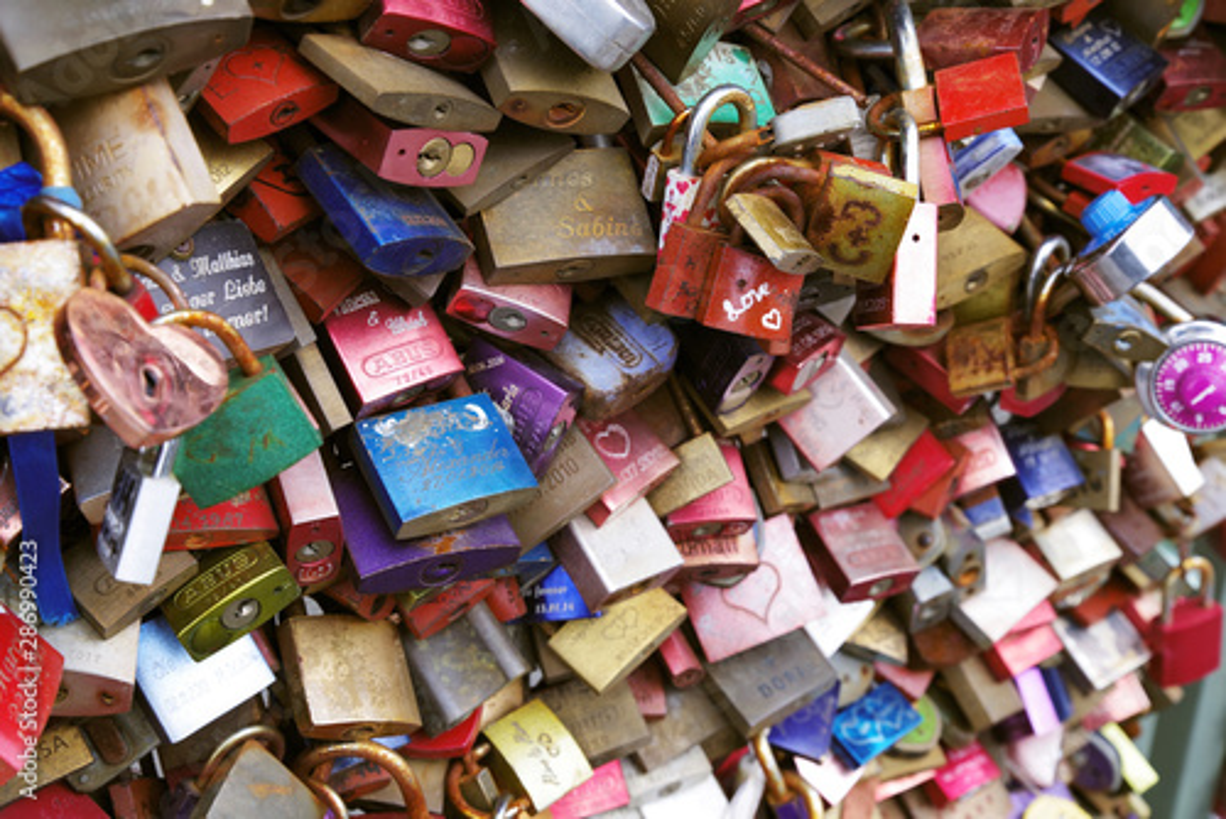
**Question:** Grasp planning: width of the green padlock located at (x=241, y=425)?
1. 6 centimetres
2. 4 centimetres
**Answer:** 2

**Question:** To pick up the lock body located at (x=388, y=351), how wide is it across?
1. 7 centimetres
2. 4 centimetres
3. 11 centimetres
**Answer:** 2

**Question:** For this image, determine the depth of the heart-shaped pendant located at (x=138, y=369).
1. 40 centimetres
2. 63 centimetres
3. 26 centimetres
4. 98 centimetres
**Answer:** 1

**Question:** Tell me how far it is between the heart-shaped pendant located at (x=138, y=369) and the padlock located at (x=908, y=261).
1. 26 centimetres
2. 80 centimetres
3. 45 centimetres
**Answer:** 1

